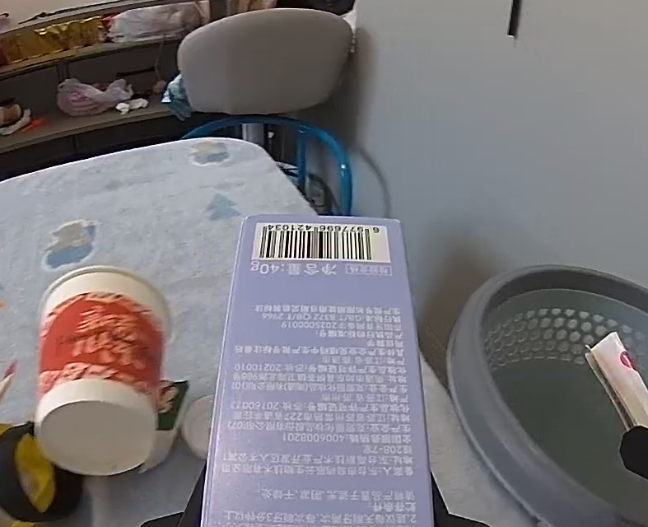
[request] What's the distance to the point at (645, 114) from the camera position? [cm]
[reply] 43.8 centimeters from the camera.
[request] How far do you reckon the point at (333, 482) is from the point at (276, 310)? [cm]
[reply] roughly 4.2 centimeters
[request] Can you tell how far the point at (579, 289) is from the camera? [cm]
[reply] Estimated at 38.8 centimeters.
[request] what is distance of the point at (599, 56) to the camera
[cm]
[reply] I'd say 47.7 centimeters.
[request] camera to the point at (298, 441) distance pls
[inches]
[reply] Estimated at 3.7 inches.
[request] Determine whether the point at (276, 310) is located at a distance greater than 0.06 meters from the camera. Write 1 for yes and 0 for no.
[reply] 1
